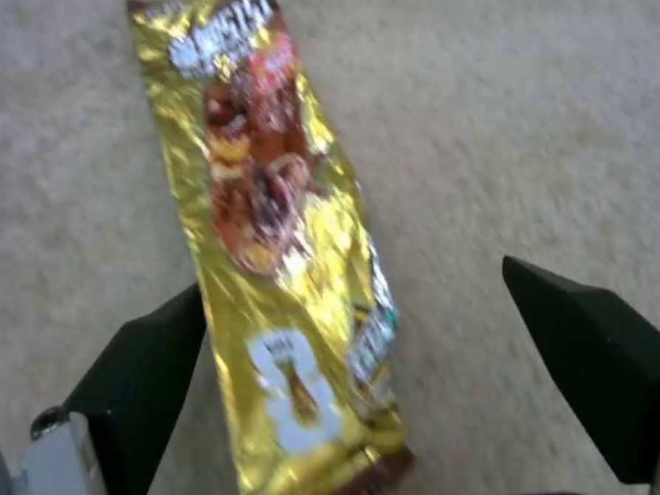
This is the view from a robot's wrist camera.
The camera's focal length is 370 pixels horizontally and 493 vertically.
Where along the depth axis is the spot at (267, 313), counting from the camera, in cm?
Looks like 12 centimetres.
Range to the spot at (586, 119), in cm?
Roughly 19 centimetres from the viewpoint.
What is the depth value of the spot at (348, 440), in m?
It's 0.11 metres away.
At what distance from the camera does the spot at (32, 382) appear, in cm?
12 centimetres or so.
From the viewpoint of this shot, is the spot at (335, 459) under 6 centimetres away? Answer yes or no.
No.
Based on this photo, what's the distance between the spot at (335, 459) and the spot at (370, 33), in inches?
approx 7 inches
